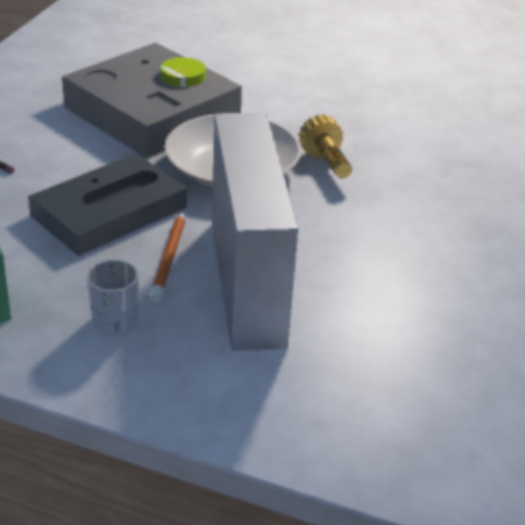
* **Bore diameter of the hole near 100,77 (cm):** 3.9
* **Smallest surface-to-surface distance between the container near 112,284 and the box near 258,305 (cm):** 7.7
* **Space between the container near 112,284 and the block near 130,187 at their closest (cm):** 8.4
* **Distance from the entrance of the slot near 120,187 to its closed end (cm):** 1.3
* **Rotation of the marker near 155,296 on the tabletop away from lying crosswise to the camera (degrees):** 83
